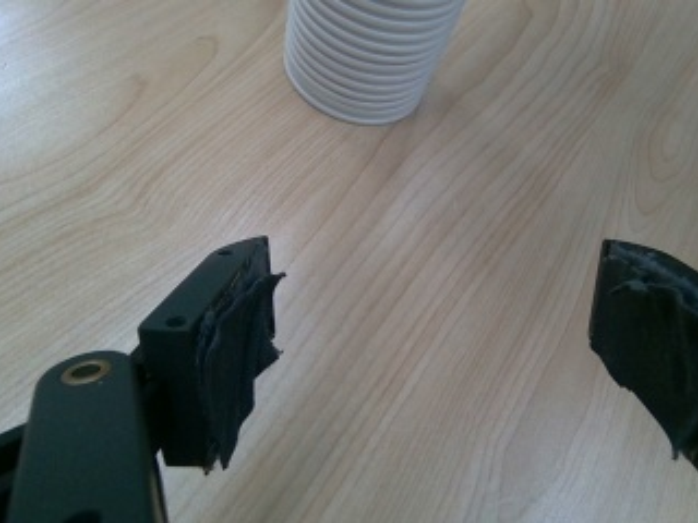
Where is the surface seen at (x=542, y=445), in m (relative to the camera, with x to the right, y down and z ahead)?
(0.073, 0.069, 0.173)

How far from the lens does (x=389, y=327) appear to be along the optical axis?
183mm

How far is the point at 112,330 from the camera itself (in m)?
0.165

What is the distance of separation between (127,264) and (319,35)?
11.8 centimetres

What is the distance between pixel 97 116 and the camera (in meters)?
0.202

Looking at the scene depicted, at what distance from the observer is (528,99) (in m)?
0.260

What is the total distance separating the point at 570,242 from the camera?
21.9 cm

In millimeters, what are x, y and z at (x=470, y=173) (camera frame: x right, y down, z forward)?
(59, -43, 227)

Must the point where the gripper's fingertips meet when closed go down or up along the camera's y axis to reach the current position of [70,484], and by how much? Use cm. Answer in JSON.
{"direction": "down", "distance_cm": 2.1}

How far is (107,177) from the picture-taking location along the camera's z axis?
0.625 feet

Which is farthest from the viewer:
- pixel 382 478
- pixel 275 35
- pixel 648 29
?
pixel 648 29

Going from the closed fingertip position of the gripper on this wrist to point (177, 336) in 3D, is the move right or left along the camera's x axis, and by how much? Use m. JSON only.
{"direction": "left", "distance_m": 0.043}

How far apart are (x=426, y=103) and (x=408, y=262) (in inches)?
3.73

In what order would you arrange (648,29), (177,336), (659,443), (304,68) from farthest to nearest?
(648,29) → (304,68) → (659,443) → (177,336)

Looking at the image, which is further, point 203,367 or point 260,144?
point 260,144

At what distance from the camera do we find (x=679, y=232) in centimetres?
23.6

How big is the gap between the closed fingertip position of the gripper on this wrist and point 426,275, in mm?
87

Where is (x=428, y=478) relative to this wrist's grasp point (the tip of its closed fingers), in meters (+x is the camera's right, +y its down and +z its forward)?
(0.009, 0.073, 0.050)

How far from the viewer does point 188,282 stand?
0.276 feet

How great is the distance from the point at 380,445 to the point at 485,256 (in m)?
0.093

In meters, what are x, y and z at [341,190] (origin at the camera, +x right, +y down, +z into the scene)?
(-0.003, -0.031, 0.208)

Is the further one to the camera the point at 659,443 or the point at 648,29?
the point at 648,29

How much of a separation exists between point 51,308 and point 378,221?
0.123 m

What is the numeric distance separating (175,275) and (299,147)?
79 mm

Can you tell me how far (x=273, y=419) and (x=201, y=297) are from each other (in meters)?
0.095

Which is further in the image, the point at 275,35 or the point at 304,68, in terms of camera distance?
the point at 275,35

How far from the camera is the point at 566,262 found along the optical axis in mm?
213
